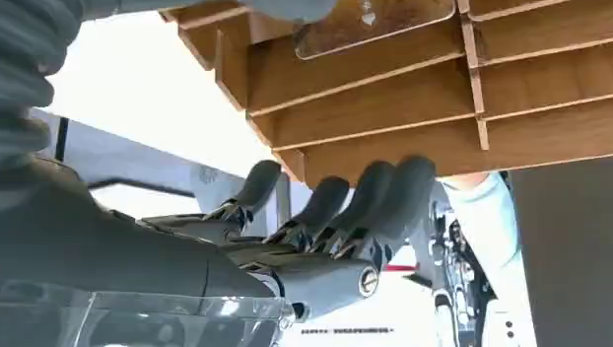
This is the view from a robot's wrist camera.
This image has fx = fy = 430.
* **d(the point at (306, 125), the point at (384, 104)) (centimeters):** 4.0
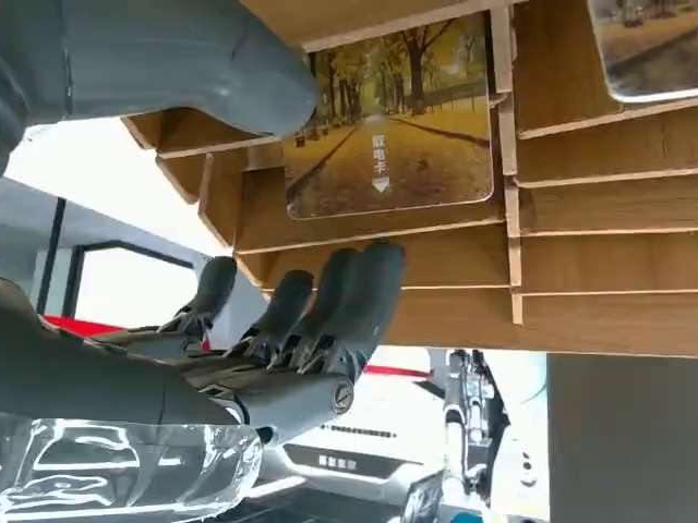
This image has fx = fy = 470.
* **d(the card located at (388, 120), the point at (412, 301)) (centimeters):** 9.8
